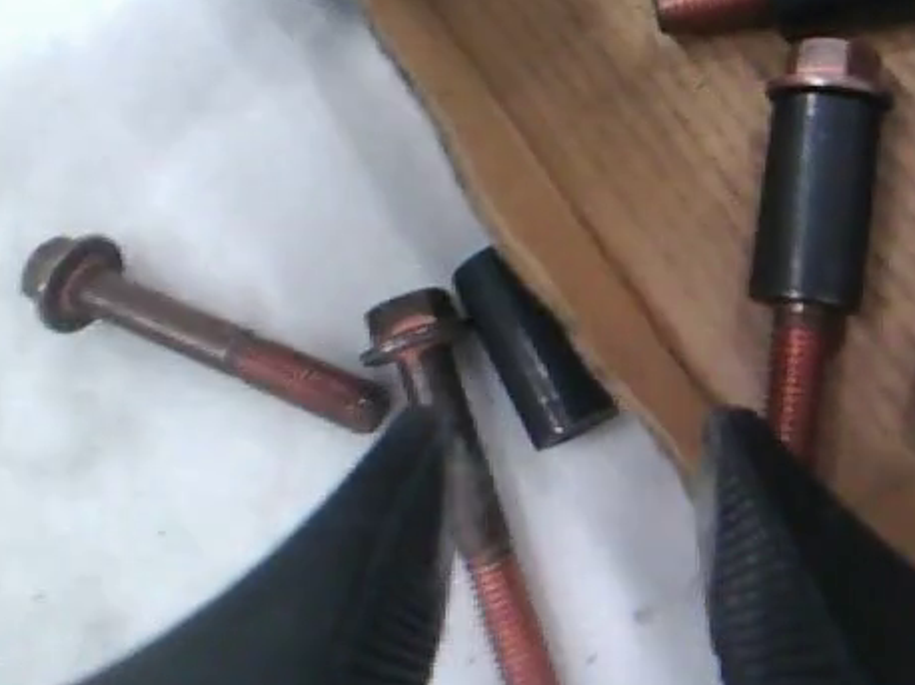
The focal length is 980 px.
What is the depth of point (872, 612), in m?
0.075
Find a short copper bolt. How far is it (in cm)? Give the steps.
Location: (76, 286)
Opposite edges: (27, 266), (376, 383)
Size in pixels = sqrt((376 - 27)**2 + (383 - 266)**2) = 368 px
Actual size ~ 7.7 cm
Depth = focal length * actual size / size in pixels = 980 * 7.7 / 368 = 20.5 cm
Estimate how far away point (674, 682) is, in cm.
17.2
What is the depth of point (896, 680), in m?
0.066
